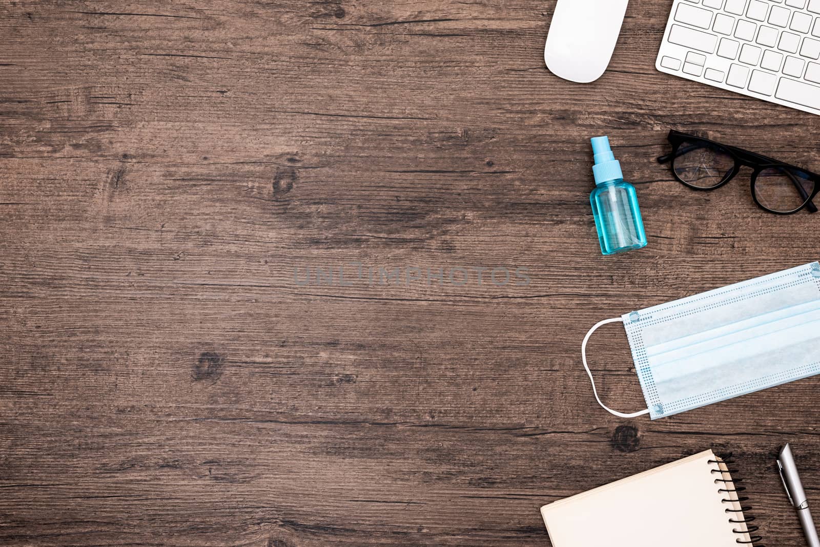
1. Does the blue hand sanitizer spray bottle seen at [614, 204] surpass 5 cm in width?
no
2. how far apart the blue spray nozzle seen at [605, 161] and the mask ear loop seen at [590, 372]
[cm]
about 18.1 cm
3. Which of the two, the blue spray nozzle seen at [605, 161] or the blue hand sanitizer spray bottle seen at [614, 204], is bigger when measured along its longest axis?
the blue hand sanitizer spray bottle
